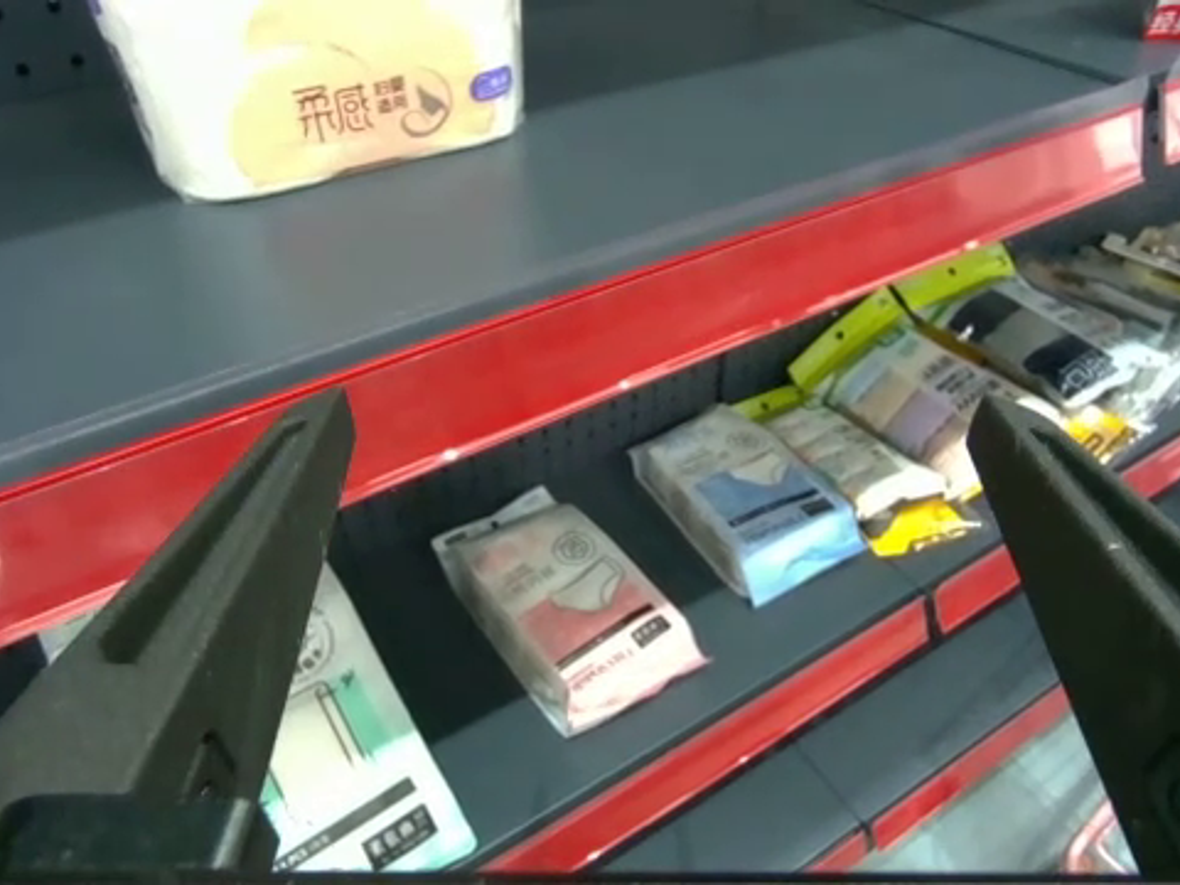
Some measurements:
<question>To pick up the bagged pack located at (583, 625), how wide is it across (cm)?</question>
<answer>13 cm</answer>
<question>How far is the bagged pack located at (583, 625) from me, looking through this camera (cm)?</question>
<answer>63 cm</answer>
